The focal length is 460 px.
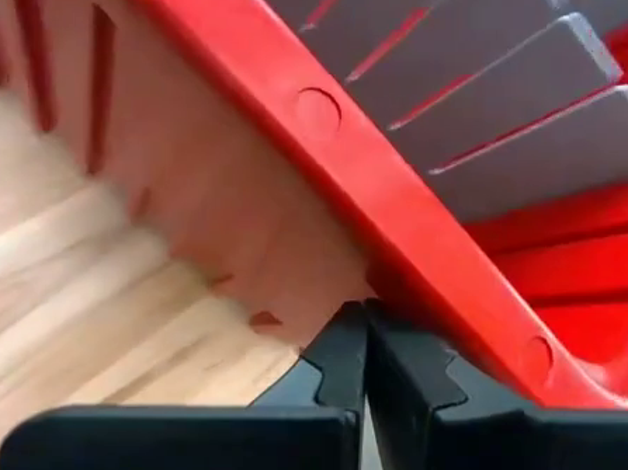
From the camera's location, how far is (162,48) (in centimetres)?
8.8

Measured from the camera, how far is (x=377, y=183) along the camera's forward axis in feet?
0.286

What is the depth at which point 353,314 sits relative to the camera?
92mm

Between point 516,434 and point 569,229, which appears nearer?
point 516,434

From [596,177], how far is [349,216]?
0.508ft

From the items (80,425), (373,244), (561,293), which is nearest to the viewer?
(80,425)

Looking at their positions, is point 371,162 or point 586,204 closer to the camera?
point 371,162

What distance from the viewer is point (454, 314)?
0.293ft

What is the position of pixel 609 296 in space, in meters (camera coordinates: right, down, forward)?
(0.100, 0.021, 0.150)

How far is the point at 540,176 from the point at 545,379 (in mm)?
137

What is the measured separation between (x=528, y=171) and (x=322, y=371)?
0.178 metres

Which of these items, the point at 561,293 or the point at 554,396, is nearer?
the point at 554,396

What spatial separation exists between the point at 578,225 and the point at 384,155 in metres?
0.138

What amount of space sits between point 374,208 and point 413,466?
0.044 meters

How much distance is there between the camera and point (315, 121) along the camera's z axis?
0.277ft

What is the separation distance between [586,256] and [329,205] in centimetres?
13.2

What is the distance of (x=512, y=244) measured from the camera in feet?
0.699

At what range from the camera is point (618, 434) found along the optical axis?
0.112 feet

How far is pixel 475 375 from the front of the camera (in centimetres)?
6.6

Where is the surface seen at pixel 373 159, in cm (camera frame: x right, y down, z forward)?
(1.1, -1.5, 8.8)

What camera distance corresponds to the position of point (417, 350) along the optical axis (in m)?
0.075

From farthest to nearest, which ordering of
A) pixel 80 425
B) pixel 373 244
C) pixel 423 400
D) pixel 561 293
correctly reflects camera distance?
pixel 561 293 → pixel 373 244 → pixel 423 400 → pixel 80 425

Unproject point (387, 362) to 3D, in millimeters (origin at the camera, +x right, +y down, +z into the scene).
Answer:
(13, 22, 78)
